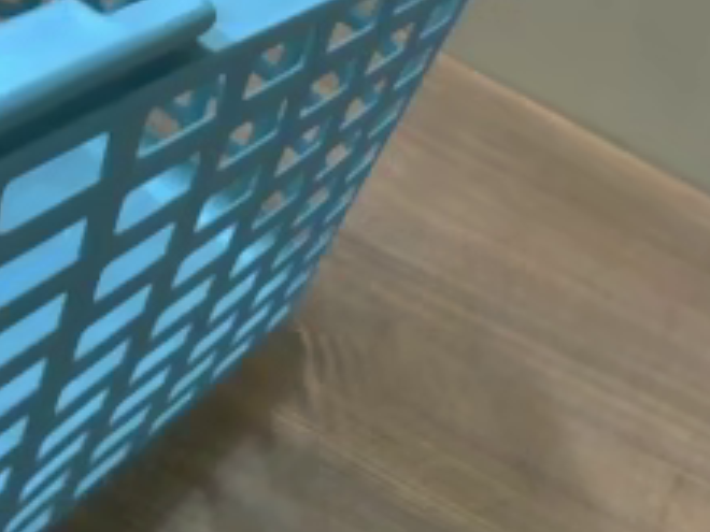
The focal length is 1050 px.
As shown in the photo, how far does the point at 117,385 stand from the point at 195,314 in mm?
31

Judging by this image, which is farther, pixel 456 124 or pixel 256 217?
pixel 456 124

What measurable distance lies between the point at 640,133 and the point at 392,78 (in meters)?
0.436

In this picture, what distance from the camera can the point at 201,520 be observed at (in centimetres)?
43.3

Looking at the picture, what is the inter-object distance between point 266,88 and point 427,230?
1.174 ft

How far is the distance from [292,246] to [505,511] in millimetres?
174

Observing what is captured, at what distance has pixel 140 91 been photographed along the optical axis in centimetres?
16.9

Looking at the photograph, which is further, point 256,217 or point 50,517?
point 50,517

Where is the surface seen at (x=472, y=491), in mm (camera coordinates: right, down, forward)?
(55, 102, 482)

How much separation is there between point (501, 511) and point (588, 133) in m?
0.351

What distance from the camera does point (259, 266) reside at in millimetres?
365

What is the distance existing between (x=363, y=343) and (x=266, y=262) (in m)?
0.166

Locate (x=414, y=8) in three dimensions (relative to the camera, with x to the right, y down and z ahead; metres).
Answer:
(0.018, -0.078, 0.312)

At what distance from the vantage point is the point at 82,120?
15.7cm

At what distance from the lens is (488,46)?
0.744 meters

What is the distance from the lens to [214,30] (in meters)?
0.183

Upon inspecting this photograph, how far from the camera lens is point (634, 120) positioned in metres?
0.730

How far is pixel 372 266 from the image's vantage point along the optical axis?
1.879 feet

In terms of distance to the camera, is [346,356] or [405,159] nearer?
[346,356]

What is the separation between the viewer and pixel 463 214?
630 mm

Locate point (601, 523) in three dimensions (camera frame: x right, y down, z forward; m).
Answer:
(0.117, 0.121, 0.489)

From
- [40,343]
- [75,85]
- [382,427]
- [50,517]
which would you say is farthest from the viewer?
[382,427]

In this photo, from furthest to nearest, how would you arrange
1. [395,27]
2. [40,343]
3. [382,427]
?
1. [382,427]
2. [395,27]
3. [40,343]
